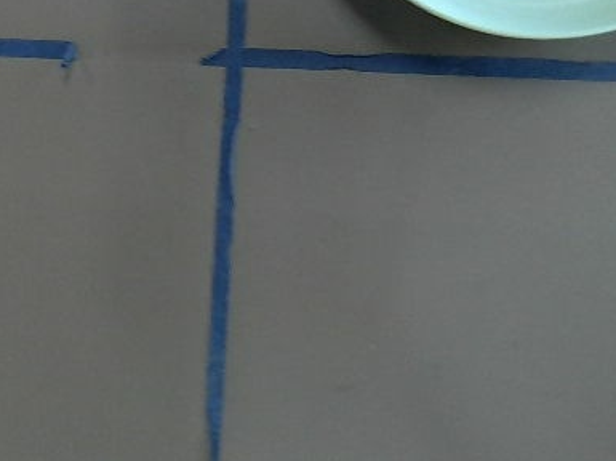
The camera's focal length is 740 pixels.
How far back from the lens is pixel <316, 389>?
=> 40 cm
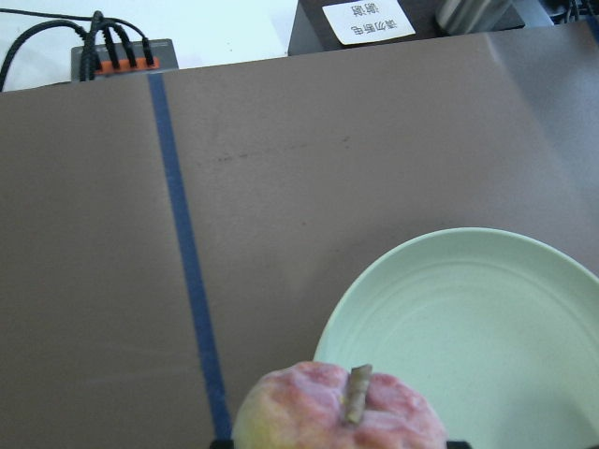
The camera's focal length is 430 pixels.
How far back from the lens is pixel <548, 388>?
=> 27 cm
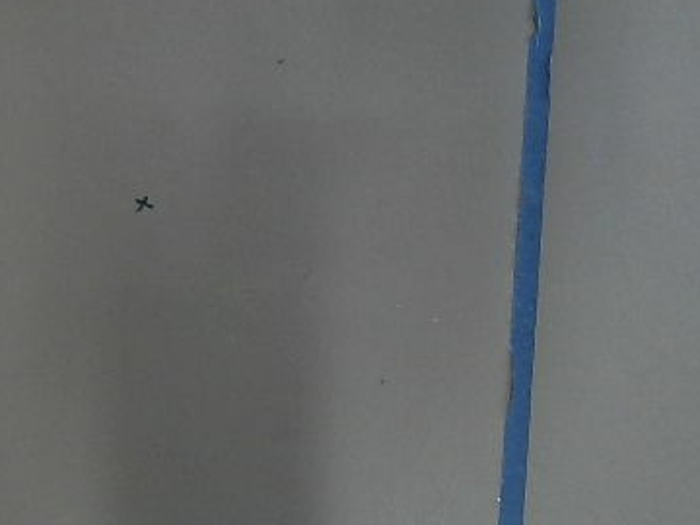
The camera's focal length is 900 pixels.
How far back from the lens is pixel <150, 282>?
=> 39 cm
